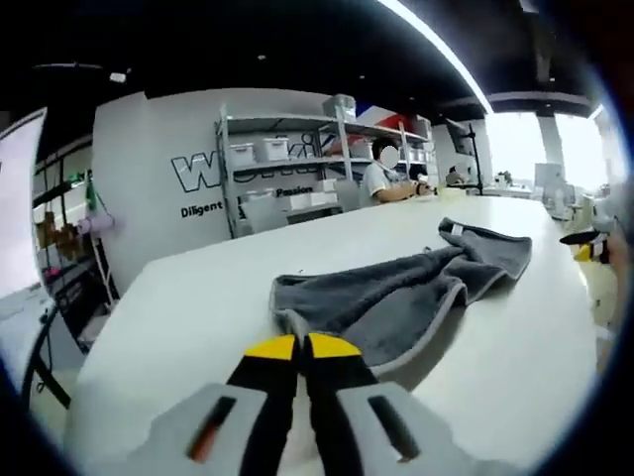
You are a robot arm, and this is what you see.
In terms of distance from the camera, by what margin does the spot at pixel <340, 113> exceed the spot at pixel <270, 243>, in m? 2.05 m.
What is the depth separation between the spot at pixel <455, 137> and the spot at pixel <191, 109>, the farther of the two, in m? 0.64 m.
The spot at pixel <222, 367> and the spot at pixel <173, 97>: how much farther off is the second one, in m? 1.82 m.
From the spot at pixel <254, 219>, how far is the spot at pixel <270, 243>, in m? 0.79 m.
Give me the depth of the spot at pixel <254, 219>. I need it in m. 1.58 m.
